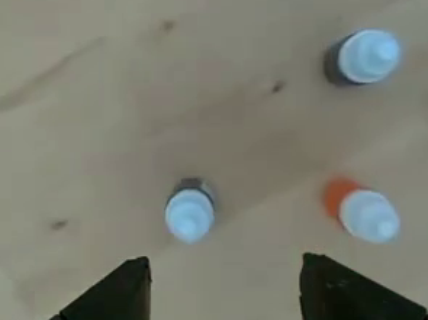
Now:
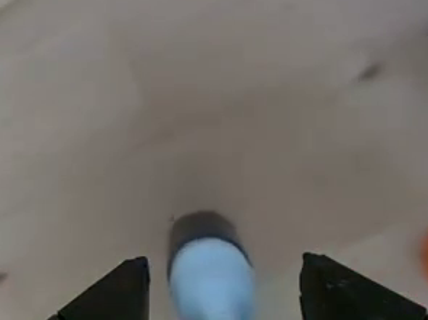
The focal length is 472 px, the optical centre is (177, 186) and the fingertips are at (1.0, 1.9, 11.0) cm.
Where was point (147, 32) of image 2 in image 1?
[141, 74]
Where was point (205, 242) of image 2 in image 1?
[185, 193]
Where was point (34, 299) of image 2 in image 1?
[86, 237]
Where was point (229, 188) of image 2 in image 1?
[201, 162]
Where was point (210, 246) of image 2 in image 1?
[189, 195]
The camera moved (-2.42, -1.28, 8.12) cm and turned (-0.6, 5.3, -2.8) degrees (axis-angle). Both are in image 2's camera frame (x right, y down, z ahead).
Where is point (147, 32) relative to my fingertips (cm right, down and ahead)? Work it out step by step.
In image 1: (141, 74)
Lens distortion: small
Corrected for the turn = (141, 74) rotated by (0.6, -5.3, 2.8) degrees = (102, 65)
Shift in x = 102 − 147 = -45 px
Pixels from centre = 102 − 177 = -75 px
Depth = (focal length × move right − pixels from centre × move ahead) / shift = (472 × (-2.42) − (-75) × 8.12) / (-45) = (-1142.24 − (-609)) / (-45) = -533.24 / (-45) = 11.8 cm
Right of the camera = (x − centre x) × depth / focal length = (147 − 177) × 11.8 / 472 = -0.8 cm
Down from the camera = (y − centre y) × depth / focal length = (32 − 186) × 11.8 / 472 = -3.9 cm
From the fingertips = (right, down, depth) − fingertips = (-0.8, -3.9, 11.8) − (1.0, 1.9, 11.0) = (-1.8, -5.8, 0.8) cm
Between the fingers? no
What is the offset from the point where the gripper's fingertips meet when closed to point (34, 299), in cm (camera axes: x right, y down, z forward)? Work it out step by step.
In image 1: (86, 237)
Lens distortion: small
Corrected for the turn = (86, 237) rotated by (0.6, -5.3, 2.8) degrees = (38, 227)
Shift in y = 227 − 299 = -72 px
Pixels from centre = 227 − 186 = 41 px
Depth = (focal length × move down − pixels from centre × move ahead) / shift = (472 × (-1.28) − 41 × 8.12) / (-72) = (-604.16 − 332.92) / (-72) = -937.08 / (-72) = 13.0 cm
Right of the camera = (x − centre x) × depth / focal length = (34 − 177) × 13.0 / 472 = -3.9 cm
Down from the camera = (y − centre y) × depth / focal length = (299 − 186) × 13.0 / 472 = 3.1 cm
From the fingertips = (right, down, depth) − fingertips = (-3.9, 3.1, 13.0) − (1.0, 1.9, 11.0) = (-4.9, 1.2, 2.0) cm
Between the fingers? no
